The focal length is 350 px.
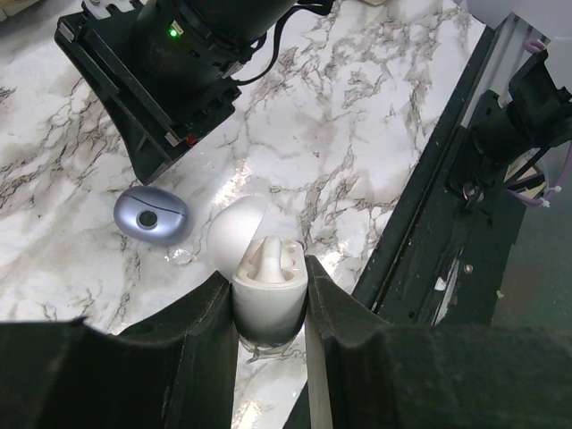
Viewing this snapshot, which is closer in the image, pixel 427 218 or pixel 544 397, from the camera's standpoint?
pixel 544 397

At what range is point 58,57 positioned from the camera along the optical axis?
34.7 centimetres

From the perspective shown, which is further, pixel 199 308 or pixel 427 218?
pixel 427 218

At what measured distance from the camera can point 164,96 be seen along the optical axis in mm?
213

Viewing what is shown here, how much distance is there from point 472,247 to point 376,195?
132 mm

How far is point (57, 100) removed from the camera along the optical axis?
1.091 feet

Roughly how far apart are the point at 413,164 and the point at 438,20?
11.20 inches

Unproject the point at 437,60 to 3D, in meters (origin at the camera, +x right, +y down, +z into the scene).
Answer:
(0.220, -0.234, 0.512)

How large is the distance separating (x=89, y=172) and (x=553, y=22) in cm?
73.8

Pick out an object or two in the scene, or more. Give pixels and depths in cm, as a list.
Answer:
- charging case [150,215]: 29.4 cm
- white oval case [265,296]: 10.1 cm

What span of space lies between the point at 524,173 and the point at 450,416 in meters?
0.546

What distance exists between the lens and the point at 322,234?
36.4cm

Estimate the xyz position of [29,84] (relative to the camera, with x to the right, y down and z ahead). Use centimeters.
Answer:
(-24.7, -12.8, 33.0)

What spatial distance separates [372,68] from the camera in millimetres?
468

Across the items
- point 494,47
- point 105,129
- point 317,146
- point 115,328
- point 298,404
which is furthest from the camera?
point 494,47

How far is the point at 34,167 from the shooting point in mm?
307

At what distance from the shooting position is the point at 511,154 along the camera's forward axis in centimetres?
43.3

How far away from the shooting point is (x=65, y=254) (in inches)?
11.45
